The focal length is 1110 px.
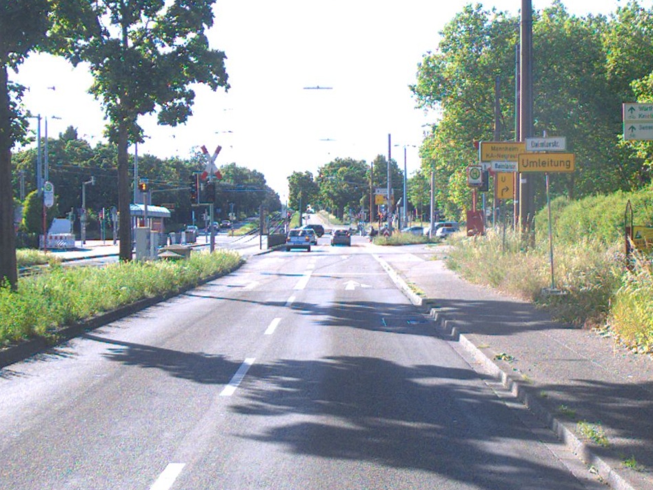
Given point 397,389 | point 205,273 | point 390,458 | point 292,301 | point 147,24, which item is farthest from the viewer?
point 205,273

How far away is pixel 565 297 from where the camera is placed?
17489mm

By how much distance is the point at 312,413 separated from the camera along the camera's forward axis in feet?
31.0

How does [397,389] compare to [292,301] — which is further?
[292,301]

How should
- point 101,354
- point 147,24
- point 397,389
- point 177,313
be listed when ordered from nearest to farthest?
point 397,389 < point 101,354 < point 177,313 < point 147,24

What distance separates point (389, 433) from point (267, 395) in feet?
7.65

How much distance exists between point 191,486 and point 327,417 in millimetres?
2354

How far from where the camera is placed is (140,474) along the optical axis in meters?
7.10

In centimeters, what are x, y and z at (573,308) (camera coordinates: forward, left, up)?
(1682, -376, -92)

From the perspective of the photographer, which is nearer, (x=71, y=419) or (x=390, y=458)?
(x=390, y=458)

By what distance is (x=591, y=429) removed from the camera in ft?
26.3

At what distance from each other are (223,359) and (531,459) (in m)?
6.47

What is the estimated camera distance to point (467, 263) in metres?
29.3

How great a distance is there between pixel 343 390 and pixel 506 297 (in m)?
11.7

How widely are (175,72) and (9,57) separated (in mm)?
8342

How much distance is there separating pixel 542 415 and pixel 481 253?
2044 centimetres

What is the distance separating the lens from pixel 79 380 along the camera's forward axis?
11.6m

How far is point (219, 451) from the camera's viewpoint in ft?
25.8

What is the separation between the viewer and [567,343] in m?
13.9

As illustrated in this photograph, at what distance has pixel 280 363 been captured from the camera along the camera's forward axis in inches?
515

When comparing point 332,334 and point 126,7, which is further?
point 126,7

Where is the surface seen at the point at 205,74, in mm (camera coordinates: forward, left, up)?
(27212, 2929, 3963)

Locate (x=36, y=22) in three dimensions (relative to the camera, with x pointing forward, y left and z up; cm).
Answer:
(1795, 463, 338)
